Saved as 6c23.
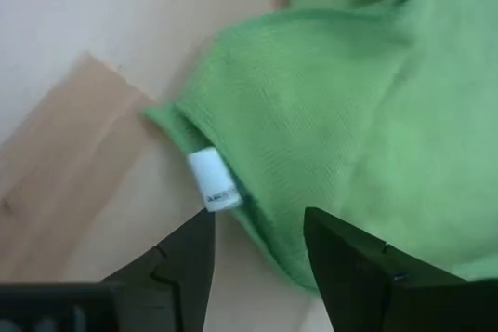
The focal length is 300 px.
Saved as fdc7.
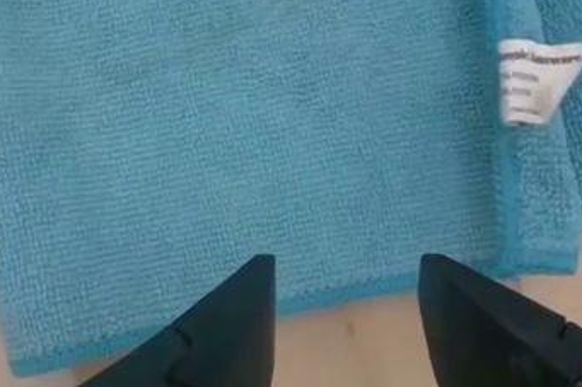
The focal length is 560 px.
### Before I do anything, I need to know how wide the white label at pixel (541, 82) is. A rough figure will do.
2 centimetres

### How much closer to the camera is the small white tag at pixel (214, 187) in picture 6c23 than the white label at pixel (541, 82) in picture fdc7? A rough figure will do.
4 centimetres

